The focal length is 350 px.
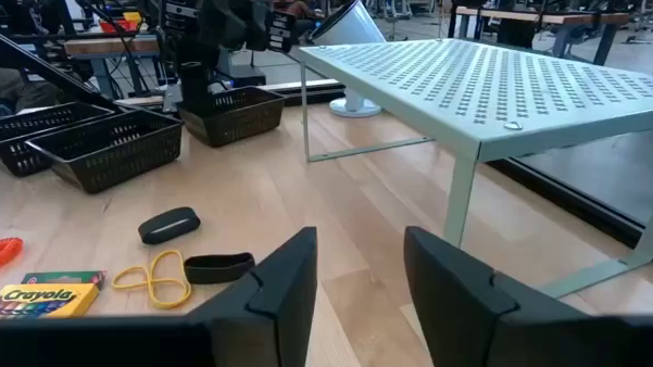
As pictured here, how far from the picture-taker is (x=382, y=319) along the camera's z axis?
26.4 centimetres

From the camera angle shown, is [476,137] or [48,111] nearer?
[476,137]

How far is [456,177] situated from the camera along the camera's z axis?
0.19 m

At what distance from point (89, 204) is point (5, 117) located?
247 millimetres

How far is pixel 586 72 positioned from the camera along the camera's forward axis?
0.30m

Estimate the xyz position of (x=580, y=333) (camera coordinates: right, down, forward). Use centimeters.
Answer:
(3.1, 1.8, 4.2)

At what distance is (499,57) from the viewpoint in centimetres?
37.5

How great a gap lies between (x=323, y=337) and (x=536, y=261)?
0.21m

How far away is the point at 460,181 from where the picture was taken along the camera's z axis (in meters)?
0.19

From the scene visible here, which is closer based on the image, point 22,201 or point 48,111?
point 22,201

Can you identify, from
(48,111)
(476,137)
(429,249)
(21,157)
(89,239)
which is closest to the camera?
(429,249)

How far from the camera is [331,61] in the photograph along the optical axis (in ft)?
1.17

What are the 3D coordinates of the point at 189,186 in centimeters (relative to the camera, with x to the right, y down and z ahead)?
(-17.1, 0.3, 44.4)

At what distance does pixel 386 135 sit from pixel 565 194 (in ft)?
0.90

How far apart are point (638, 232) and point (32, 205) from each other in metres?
0.64

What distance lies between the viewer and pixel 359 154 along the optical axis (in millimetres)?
521

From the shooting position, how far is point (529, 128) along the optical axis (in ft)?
0.61
